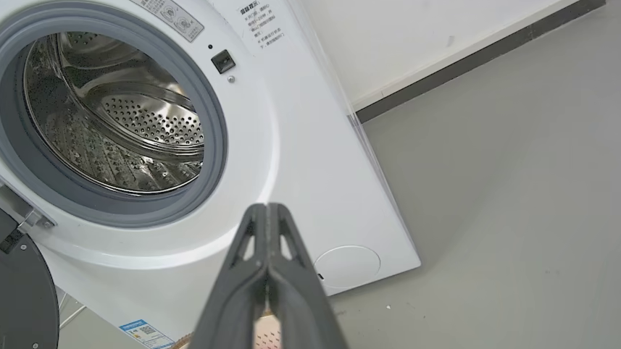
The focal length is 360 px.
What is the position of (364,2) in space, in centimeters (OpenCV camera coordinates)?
(12.9, -43.5, 95.7)

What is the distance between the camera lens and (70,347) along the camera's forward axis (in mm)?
985

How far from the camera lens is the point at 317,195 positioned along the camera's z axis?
1.738 ft

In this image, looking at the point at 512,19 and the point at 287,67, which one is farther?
the point at 512,19

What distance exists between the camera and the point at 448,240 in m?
0.699

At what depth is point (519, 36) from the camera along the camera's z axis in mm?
1033

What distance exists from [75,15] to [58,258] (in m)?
0.426

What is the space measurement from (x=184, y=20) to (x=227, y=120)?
0.130 metres

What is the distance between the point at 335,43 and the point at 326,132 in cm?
61.4

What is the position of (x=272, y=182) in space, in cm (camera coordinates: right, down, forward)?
(-5.7, 1.0, 51.2)

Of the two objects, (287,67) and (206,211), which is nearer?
(287,67)

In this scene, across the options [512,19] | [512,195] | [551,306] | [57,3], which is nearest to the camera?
[57,3]

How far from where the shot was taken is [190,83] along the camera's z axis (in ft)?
1.438

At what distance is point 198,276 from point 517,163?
0.652 meters

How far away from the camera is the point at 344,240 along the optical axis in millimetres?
587

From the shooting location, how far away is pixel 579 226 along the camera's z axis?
610 millimetres

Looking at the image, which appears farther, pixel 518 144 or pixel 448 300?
pixel 518 144

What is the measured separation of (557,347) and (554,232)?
0.635 feet

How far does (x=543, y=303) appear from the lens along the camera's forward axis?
54.7cm

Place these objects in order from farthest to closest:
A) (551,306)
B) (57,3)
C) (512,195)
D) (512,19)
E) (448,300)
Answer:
(512,19) → (512,195) → (448,300) → (551,306) → (57,3)

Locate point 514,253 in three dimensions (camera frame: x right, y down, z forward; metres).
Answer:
(0.327, 0.130, 0.623)

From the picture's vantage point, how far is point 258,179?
52.5 centimetres

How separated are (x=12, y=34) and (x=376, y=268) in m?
0.622
